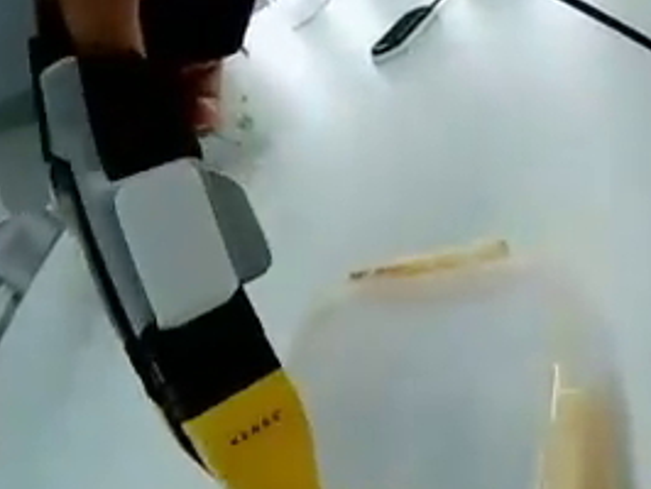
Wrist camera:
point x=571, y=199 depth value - 10.2 in
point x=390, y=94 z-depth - 20.0 in
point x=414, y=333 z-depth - 10.3 in
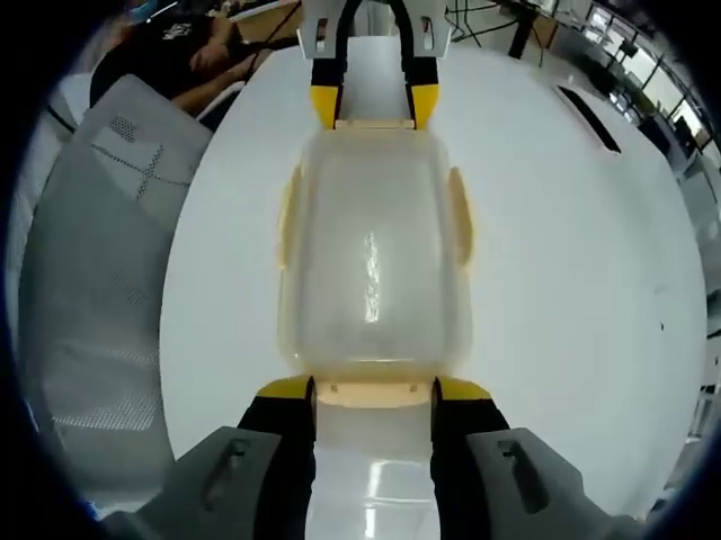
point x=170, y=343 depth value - 5.9 in
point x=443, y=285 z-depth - 5.2 in
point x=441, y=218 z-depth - 5.7 in
